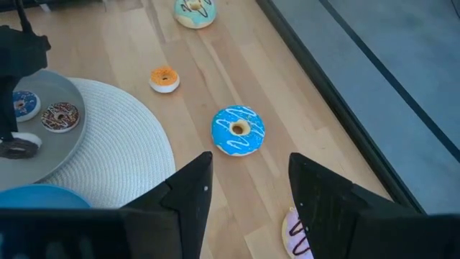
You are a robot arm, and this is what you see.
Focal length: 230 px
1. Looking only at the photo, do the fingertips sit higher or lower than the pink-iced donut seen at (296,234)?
Higher.
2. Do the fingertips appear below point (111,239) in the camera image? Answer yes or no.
No.
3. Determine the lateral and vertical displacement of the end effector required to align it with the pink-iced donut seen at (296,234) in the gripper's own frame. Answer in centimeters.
7.8 cm right / 18.0 cm down.
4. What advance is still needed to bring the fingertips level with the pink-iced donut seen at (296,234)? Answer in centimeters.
14.2 cm.
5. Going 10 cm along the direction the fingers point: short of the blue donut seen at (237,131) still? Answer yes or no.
Yes.
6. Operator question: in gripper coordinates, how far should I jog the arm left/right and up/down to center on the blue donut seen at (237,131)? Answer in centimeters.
0.2 cm right / 7.8 cm down.
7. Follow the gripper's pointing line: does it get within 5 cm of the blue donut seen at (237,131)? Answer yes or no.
No.
